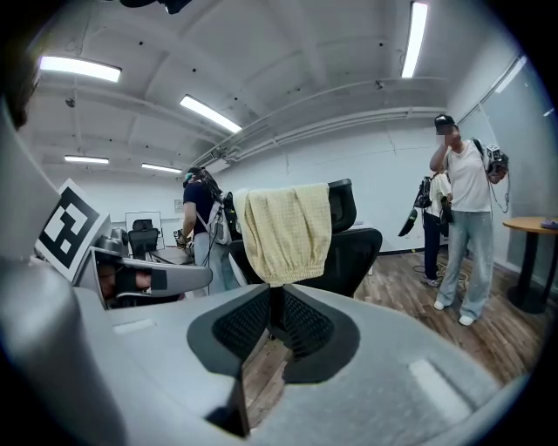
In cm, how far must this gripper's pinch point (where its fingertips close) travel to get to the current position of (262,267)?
12.7

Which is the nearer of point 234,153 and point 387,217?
point 387,217

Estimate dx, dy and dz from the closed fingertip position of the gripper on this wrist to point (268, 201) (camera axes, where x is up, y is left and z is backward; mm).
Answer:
(84, 11, -124)

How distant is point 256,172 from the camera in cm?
351.0

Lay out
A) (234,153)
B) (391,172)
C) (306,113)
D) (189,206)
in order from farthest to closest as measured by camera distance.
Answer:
1. (234,153)
2. (306,113)
3. (391,172)
4. (189,206)

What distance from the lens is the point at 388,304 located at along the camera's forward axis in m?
0.93

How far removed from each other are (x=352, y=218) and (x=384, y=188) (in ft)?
8.94

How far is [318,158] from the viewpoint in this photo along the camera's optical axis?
2749 mm

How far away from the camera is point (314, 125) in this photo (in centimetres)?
223.6

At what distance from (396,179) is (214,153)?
435.3cm

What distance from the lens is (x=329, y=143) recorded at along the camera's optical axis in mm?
2610

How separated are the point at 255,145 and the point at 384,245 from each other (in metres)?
3.69

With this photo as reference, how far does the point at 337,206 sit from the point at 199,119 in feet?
11.28

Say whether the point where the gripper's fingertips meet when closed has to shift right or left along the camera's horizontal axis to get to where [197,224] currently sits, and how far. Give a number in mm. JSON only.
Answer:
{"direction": "left", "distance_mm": 588}

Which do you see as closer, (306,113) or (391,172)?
(391,172)

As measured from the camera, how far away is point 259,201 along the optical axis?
23.7 centimetres

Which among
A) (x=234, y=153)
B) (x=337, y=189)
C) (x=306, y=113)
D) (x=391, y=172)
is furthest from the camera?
(x=234, y=153)

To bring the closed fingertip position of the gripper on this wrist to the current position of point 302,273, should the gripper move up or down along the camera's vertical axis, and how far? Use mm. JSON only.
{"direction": "down", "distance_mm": 36}

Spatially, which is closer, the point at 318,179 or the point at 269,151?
the point at 318,179

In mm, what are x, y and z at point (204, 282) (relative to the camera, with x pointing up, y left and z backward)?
(-66, 75, -117)

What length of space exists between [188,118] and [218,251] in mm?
2956

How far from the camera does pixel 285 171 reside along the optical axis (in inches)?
123.47

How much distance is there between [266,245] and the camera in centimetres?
22.2

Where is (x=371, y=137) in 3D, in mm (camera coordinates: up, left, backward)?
(1737, -1991, -2176)

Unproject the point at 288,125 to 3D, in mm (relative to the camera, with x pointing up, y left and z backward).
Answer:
(2216, -241, -2747)

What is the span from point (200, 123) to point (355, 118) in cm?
321.6

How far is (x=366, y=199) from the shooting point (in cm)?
235.6
